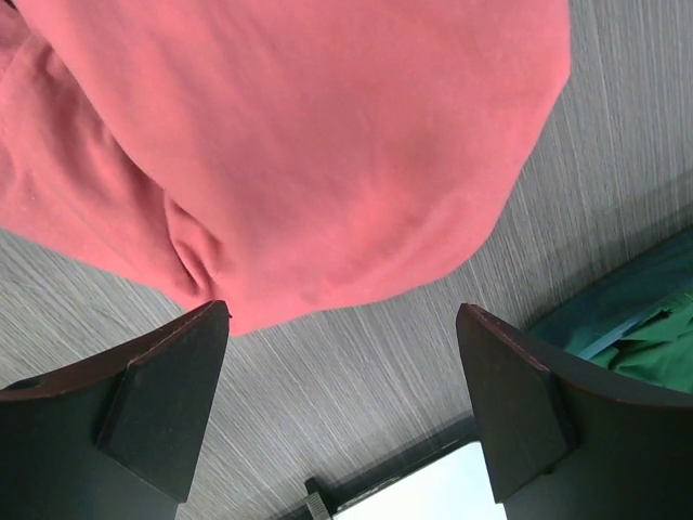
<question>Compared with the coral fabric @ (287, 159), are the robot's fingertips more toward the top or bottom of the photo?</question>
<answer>bottom</answer>
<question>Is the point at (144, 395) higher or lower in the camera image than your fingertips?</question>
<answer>lower</answer>
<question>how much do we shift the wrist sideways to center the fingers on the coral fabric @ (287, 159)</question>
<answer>left: 3.0 cm</answer>
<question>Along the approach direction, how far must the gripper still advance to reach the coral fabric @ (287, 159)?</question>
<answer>10.5 cm</answer>
